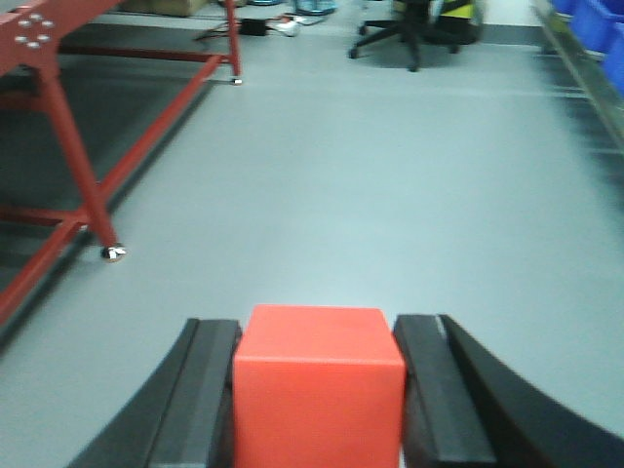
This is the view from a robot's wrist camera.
Query: Tell me how far into the scene the magnetic block seen at (319, 391) sits, measured from the camera. [m] Roughly is fine. Tell me briefly.
Result: Along the camera's viewing axis, the magnetic block seen at (319, 391) is 0.1 meters out.
Query: Which of point (340, 145) or point (163, 77) is the shorter distance from the camera? Tell me briefly.
Result: Point (340, 145) and point (163, 77) differ in depth, and the closer of them is point (340, 145).
Query: Of point (553, 316) and point (443, 97), which sits deeper in the scene? Tell me briefly.
Result: When point (553, 316) and point (443, 97) are compared by camera distance, the farther is point (443, 97).
Query: At what distance from the camera does point (143, 89) appear in m? Roughly is fine. Tell me briefly.
Result: From the lens, point (143, 89) is about 2.6 meters away.
Query: Taking point (88, 228) as the closer one, how much farther is point (198, 148) in m? Roughly is fine. Tell me briefly.
Result: Subtracting the depth of point (88, 228) from that of point (198, 148) gives 0.4 meters.
Query: What is the distance between the magnetic block seen at (319, 391) and point (143, 89), measured point to point in m? Roughly is fine. Tell me briefly.
Result: Measured in 3D, the distance from the magnetic block seen at (319, 391) to point (143, 89) is 2.7 meters.
Query: what is distance between point (553, 316) and point (88, 228)
[m] Roughly is fine. Tell me briefly.
Result: The distance from point (553, 316) to point (88, 228) is 1.5 meters.
